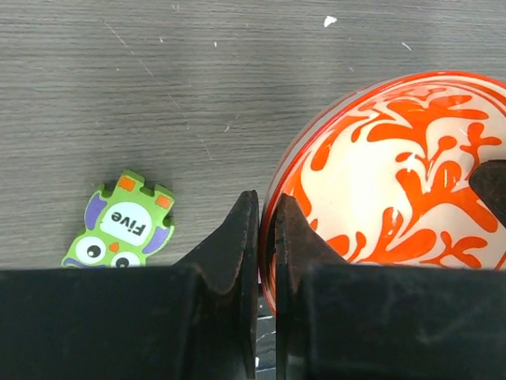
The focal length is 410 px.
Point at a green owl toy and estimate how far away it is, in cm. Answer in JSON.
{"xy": [129, 225], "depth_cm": 25.1}
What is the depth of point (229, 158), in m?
0.281
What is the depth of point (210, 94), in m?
0.271
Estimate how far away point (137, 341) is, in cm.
3.1
